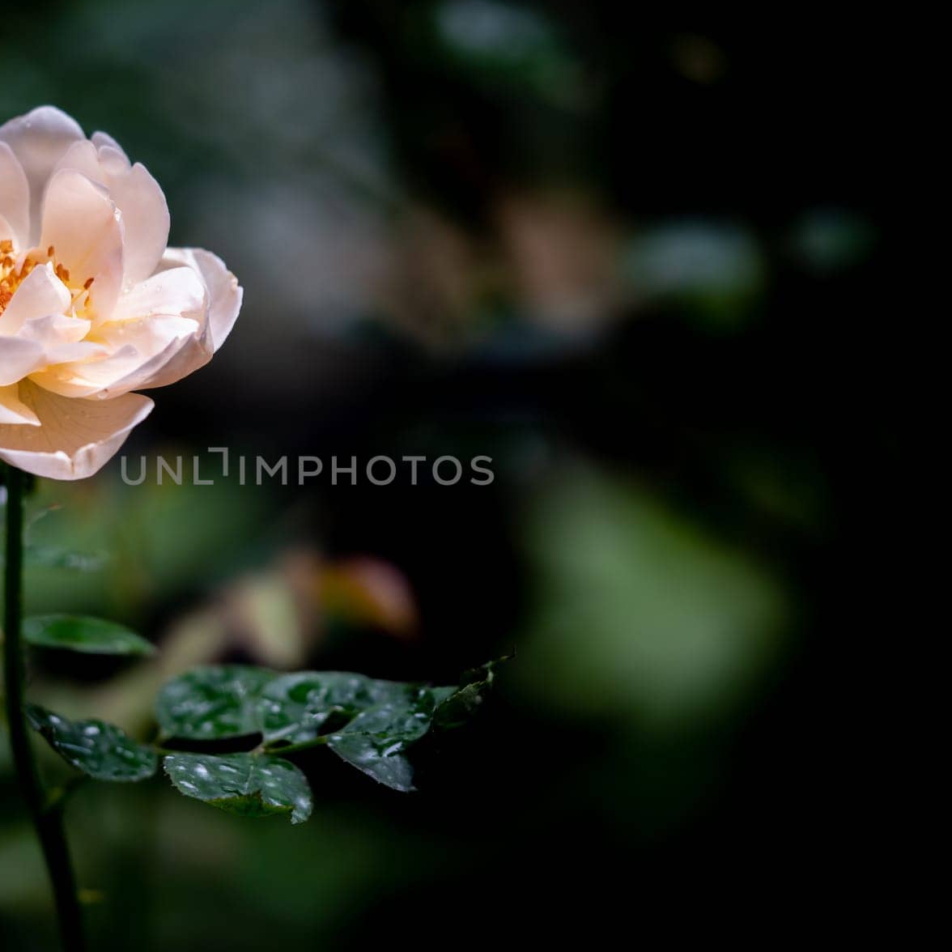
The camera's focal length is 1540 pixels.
I want to know how far the flower center is from the camera. Answer in inches. -> 12.0in
If you measured straight from the wet leaf @ (243, 784) to the serrated leaf @ (317, 701) with a ruler, what would you get, in inches? -> 1.4in
From the camera, how far is the rose bloom, in inches? -> 11.9in
